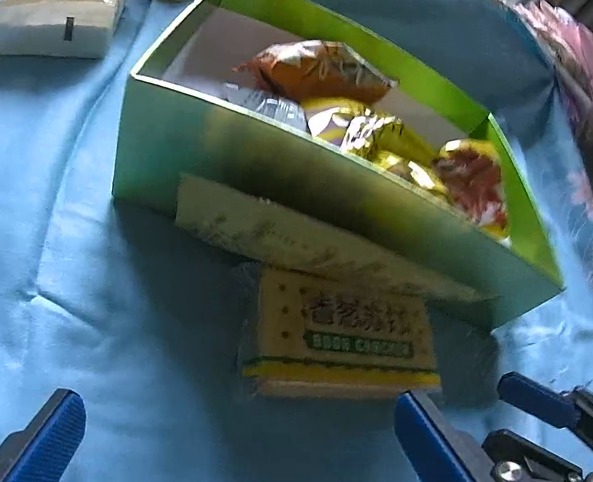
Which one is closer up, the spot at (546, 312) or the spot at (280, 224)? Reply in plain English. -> It looks like the spot at (280, 224) is nearer.
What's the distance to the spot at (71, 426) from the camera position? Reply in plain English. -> Roughly 8.5 centimeters.
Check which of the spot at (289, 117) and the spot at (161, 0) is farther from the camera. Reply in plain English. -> Looks like the spot at (161, 0).
